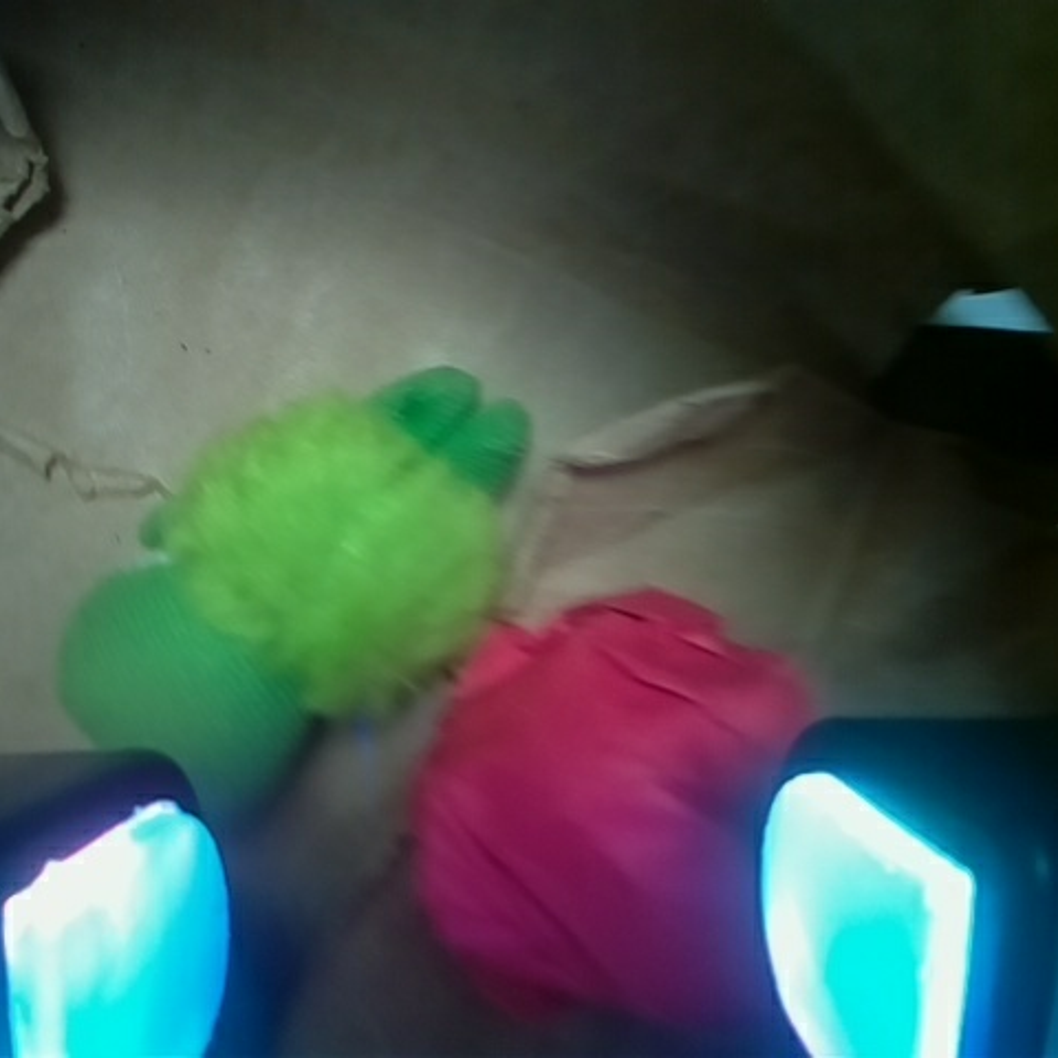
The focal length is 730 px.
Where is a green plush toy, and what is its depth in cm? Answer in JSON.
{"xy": [329, 545], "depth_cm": 9.2}
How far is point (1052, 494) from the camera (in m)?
0.106
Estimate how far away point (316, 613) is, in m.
0.093
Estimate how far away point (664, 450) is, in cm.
11.1
